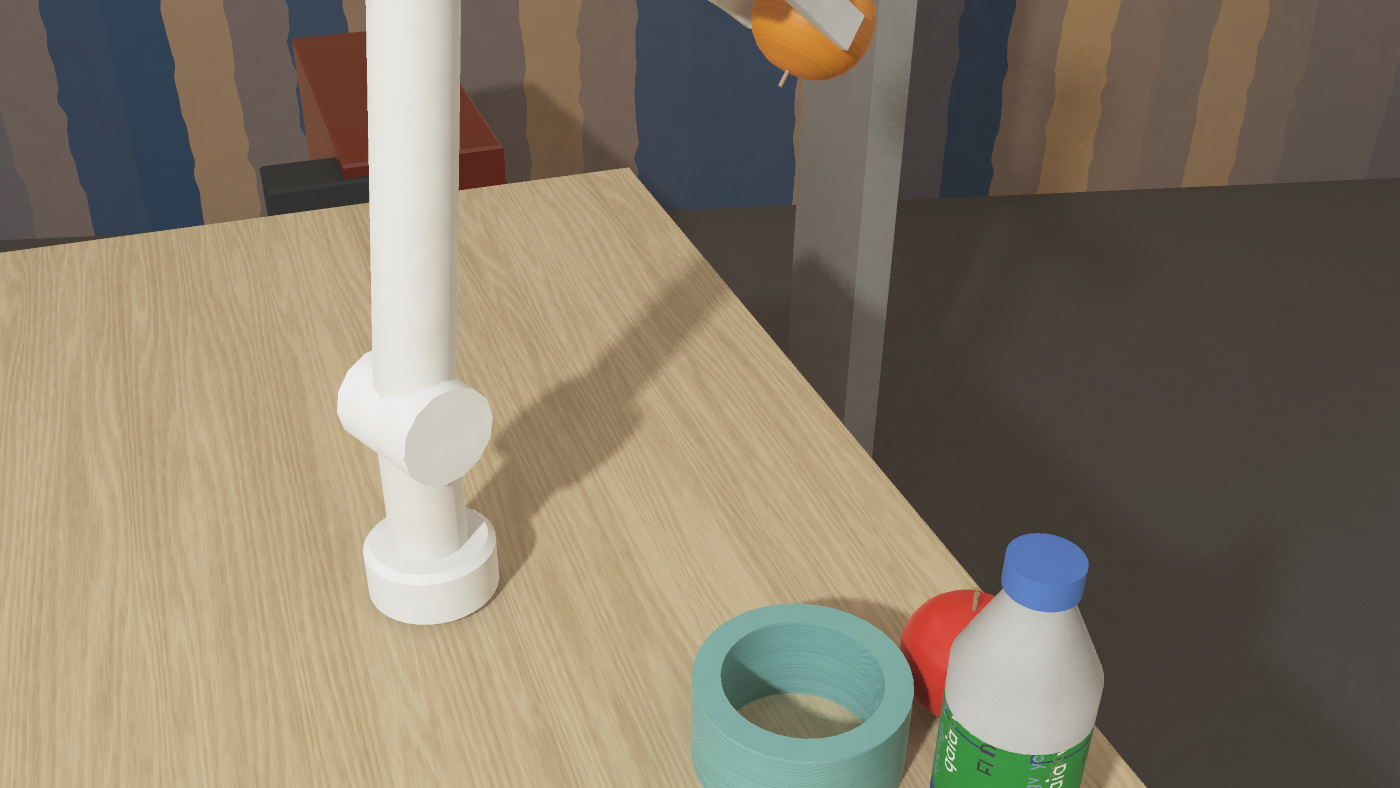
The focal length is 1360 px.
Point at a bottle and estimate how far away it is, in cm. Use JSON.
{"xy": [1022, 678], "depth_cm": 50.6}
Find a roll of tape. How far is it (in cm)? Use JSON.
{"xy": [800, 666], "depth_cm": 67.8}
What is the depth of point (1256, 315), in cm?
272.1
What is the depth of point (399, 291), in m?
0.639
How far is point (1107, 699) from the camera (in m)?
1.820
